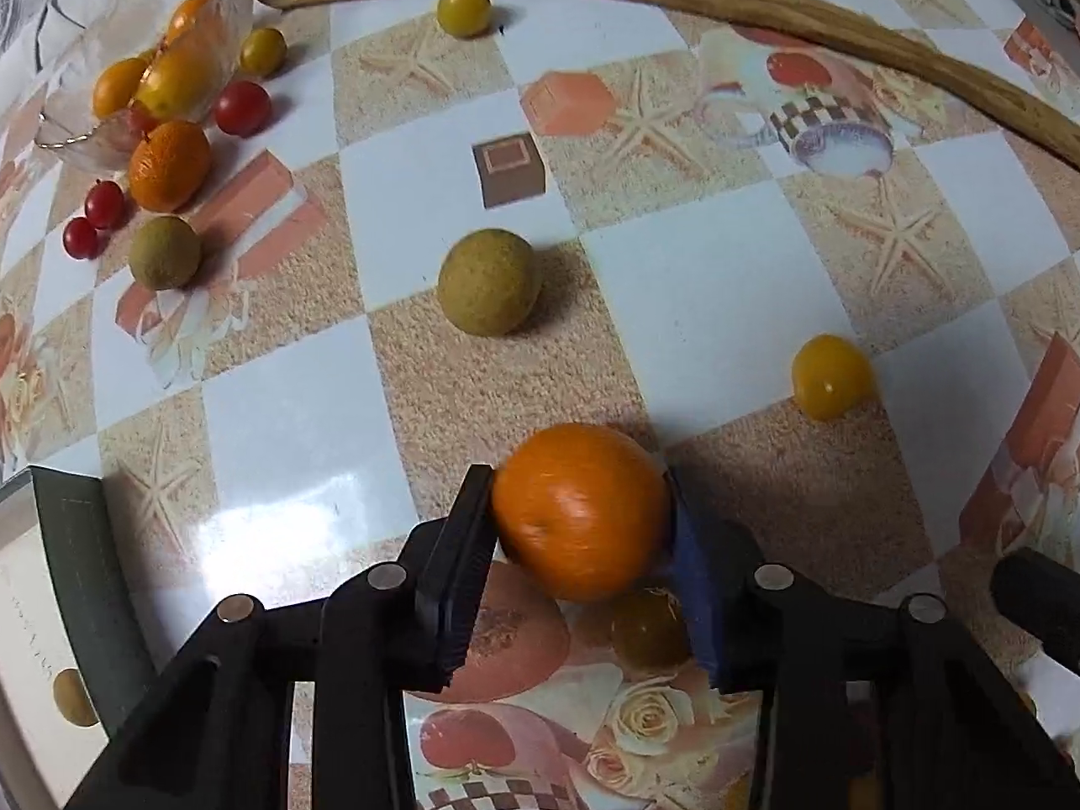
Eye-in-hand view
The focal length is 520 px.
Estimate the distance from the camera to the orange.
3.7 inches.

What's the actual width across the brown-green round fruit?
1.0 inches.

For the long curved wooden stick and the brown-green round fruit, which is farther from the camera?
The long curved wooden stick.

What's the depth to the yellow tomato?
4.6 inches.

